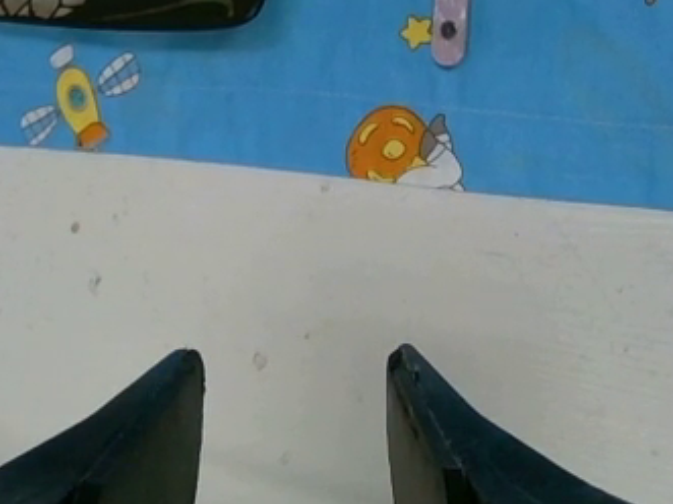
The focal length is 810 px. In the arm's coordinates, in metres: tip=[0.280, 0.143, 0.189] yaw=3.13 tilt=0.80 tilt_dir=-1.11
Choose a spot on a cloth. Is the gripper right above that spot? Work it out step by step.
Cloth: pixel (667, 27)
Spot straight below the gripper: (496, 234)
Gap right in the picture ≈ 0.054 m
Gap up in the picture ≈ 0.071 m
Picture right, in the arm's axes = (cos(yaw), sin(yaw)) = (cos(3.13), sin(3.13)) = (-1.000, 0.012)
Picture up, in the arm's axes = (-sin(yaw), cos(yaw)) = (-0.012, -1.000)
Move = gap right * picture right + gap up * picture up = 0.054 * (-1.000, 0.012) + 0.071 * (-0.012, -1.000) = (-0.055, -0.070) m
New position = tip + move = (0.280, 0.143) + (-0.055, -0.070) = (0.225, 0.073) m
Length of the move = sqrt((-0.055)^2 + (-0.070)^2) = 0.089 m
Lined up (within 0.02 m)? 0.089 >= 0.02, so no
